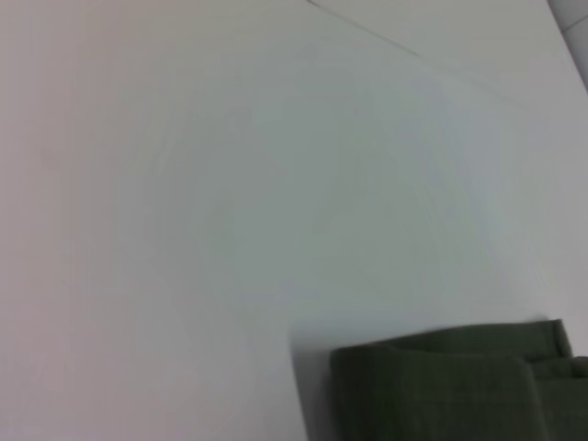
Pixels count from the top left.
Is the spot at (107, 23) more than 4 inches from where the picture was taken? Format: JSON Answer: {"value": true}
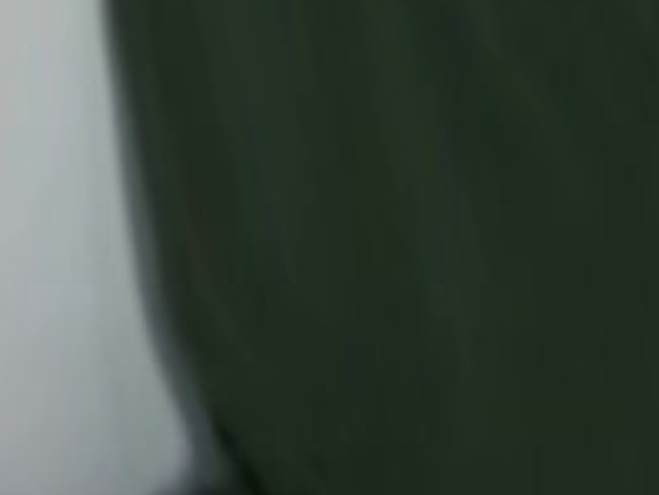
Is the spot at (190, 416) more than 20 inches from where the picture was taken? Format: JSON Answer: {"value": false}
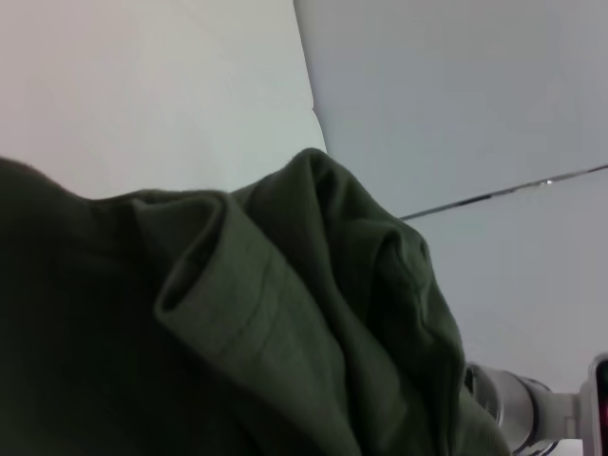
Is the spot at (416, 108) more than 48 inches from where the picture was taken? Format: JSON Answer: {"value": false}
